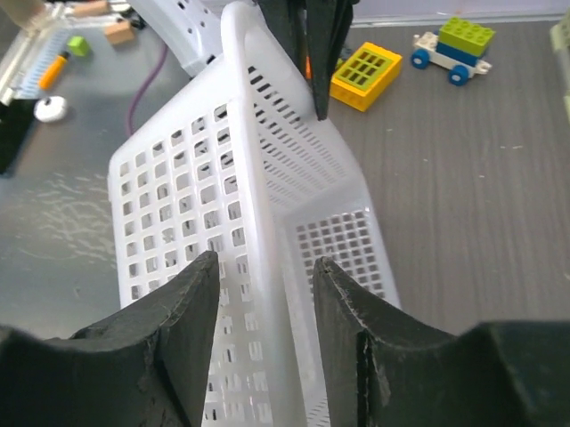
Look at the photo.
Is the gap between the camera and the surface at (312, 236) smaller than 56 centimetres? Yes
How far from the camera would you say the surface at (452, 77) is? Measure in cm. Around 57.0 centimetres
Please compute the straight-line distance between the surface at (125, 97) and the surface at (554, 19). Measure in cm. Around 70.9 centimetres
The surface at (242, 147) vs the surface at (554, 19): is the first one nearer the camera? Yes
